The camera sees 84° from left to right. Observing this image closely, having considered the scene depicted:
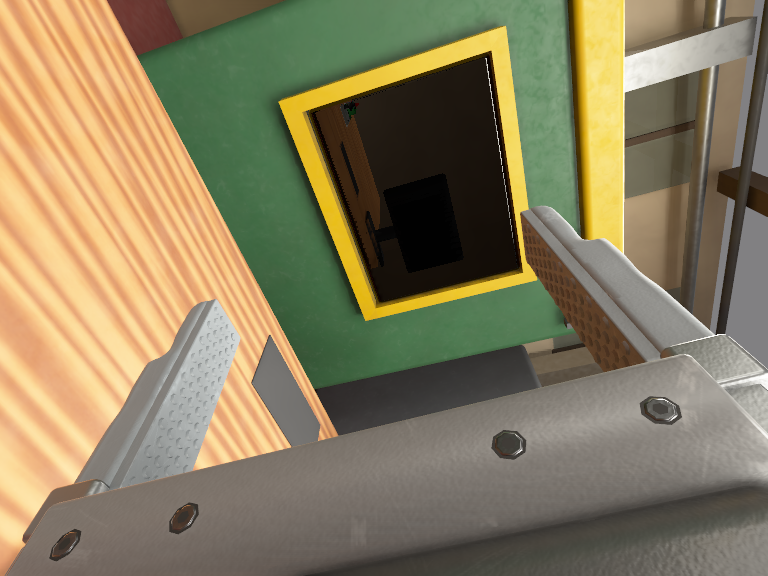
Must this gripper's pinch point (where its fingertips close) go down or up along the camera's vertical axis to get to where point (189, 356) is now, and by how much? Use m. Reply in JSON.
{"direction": "down", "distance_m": 0.024}

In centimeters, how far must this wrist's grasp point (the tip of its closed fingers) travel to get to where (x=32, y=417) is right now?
40.3

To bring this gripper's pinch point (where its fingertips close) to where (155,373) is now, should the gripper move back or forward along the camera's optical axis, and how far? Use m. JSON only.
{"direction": "back", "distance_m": 0.031}

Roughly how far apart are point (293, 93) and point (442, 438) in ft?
4.963

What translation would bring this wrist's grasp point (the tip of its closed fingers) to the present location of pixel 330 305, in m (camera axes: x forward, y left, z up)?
(1.682, 0.226, -0.079)

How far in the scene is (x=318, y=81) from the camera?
1.371 metres

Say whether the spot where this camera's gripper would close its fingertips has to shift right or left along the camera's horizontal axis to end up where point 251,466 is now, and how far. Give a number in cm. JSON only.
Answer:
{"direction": "left", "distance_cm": 1.7}

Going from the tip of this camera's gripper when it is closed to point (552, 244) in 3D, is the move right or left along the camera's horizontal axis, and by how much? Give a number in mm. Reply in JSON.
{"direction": "right", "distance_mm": 53}

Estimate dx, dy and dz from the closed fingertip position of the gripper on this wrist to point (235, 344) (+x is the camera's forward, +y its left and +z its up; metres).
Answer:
(0.005, 0.051, -0.024)

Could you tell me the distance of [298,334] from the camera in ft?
6.304

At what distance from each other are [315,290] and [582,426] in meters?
1.766

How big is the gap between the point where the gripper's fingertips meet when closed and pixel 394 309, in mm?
1621

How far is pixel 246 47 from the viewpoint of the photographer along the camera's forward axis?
1.321 metres

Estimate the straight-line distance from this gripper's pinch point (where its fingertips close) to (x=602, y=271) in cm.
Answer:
7.7

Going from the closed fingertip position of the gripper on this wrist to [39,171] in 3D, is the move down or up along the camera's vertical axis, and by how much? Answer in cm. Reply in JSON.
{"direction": "up", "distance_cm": 12.0}

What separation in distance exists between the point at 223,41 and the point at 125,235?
104.6cm

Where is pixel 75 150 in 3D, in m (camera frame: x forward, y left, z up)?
(0.503, 0.365, 0.163)

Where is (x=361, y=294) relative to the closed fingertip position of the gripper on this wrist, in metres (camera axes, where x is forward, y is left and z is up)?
(1.579, 0.087, -0.030)

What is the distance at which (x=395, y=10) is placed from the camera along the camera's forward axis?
4.161ft

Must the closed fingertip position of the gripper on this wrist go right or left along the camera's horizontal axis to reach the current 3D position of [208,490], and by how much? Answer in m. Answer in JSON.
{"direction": "left", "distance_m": 0.023}
